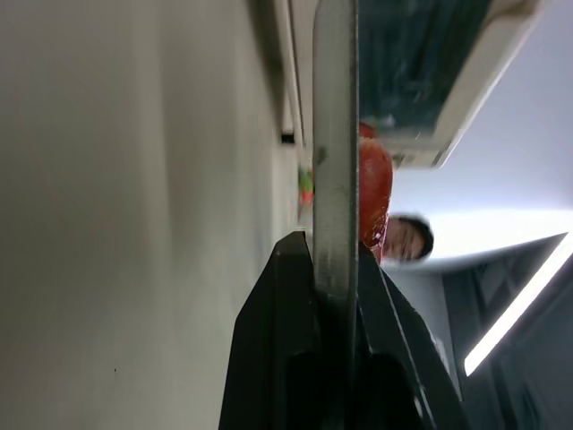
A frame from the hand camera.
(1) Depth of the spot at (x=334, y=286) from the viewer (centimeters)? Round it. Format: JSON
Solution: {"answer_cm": 6}
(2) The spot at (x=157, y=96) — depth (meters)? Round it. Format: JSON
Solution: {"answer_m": 0.12}
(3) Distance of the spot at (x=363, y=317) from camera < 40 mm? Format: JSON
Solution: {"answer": false}
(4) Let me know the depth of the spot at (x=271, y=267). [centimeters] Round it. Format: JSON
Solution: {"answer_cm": 7}
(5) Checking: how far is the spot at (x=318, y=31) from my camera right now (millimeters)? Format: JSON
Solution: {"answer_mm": 60}
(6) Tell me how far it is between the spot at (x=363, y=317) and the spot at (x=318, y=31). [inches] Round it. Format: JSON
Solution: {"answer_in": 2}
